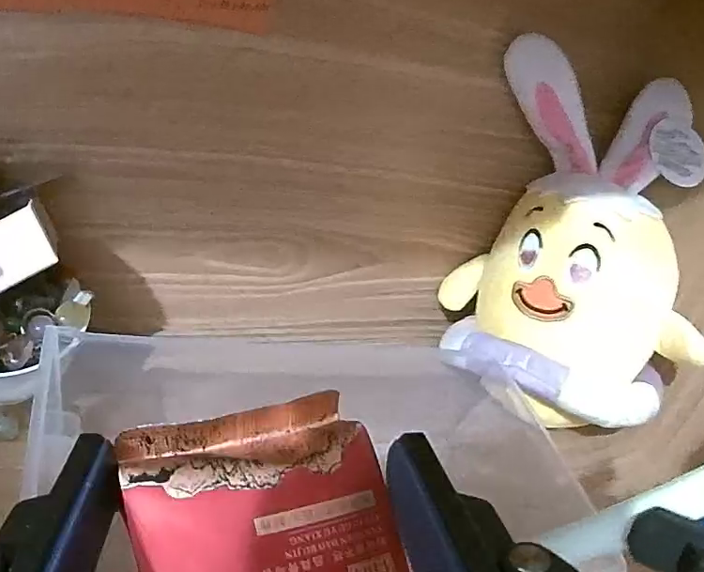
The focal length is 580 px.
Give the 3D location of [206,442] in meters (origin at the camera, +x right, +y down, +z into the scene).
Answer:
(-0.029, 0.032, 0.111)

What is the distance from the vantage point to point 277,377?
301 mm

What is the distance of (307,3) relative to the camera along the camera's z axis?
0.310 metres

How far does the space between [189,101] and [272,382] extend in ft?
0.554

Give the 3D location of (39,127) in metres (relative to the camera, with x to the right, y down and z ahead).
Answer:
(-0.175, -0.093, 0.285)

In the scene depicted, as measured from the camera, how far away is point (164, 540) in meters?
0.097

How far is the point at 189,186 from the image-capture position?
0.346 metres

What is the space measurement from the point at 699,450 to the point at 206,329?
1.287ft

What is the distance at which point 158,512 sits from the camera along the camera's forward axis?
0.100m

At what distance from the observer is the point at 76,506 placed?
0.084 m

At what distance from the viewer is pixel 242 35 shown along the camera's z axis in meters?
0.307

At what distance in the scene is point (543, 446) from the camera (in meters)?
0.294

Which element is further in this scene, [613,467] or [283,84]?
[613,467]

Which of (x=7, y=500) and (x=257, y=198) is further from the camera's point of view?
(x=257, y=198)

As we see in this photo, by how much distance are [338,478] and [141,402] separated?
0.206 metres

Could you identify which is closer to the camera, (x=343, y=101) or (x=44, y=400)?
(x=44, y=400)

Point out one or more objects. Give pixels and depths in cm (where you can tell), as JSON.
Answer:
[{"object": "yellow plush chick", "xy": [582, 304], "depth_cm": 35.6}, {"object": "tube", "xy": [676, 492]}]

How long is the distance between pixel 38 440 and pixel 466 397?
0.259m
